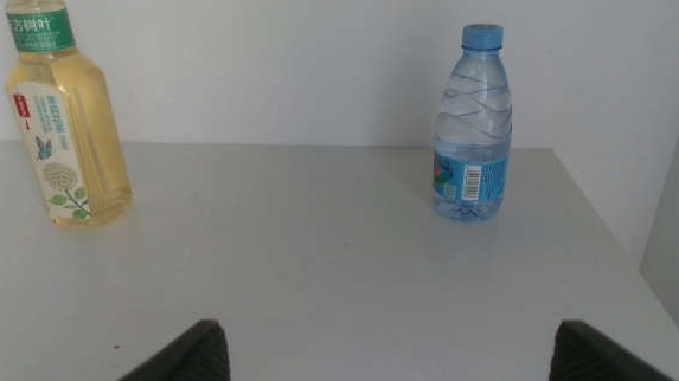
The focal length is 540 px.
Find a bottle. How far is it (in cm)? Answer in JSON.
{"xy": [57, 92], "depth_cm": 41.2}
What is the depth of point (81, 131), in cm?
43.7
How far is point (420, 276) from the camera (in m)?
0.42
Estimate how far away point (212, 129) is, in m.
0.64
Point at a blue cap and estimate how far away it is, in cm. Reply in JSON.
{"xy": [484, 34], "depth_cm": 41.6}
